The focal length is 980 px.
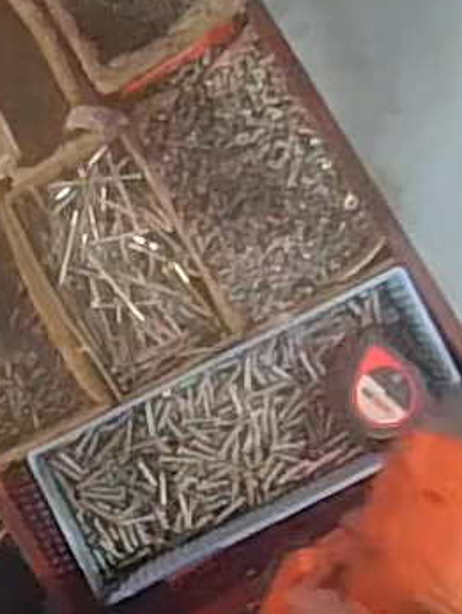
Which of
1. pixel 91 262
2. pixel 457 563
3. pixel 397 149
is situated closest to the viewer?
pixel 457 563

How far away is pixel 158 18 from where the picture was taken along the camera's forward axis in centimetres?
74.9

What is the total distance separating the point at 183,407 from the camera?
2.382 ft

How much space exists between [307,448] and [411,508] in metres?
0.31

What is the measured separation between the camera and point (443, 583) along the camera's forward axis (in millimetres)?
417

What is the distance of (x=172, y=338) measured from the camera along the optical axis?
0.71m

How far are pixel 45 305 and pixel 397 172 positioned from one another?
3.013ft

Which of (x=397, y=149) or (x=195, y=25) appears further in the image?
(x=397, y=149)

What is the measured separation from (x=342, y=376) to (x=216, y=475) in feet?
0.39

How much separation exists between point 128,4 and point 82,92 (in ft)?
0.28

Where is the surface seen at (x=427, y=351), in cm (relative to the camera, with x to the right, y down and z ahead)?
(14.2, 3.3, 73.5)

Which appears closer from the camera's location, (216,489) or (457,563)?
(457,563)

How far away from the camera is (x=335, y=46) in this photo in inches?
54.94

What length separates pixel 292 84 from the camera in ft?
2.43

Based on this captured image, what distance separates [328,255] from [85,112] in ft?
0.68

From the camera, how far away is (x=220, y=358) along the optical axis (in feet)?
2.38

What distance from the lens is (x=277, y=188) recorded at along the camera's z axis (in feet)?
2.46

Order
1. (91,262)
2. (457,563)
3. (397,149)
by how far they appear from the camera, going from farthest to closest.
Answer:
(397,149)
(91,262)
(457,563)

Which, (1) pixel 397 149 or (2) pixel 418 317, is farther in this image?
(1) pixel 397 149

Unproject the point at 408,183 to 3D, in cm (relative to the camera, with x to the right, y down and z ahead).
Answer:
(26.5, -18.8, 153.4)

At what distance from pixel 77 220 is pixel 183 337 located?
114 millimetres

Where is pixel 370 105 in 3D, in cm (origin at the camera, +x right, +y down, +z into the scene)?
(19.5, -28.5, 142.6)

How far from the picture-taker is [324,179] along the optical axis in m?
0.74
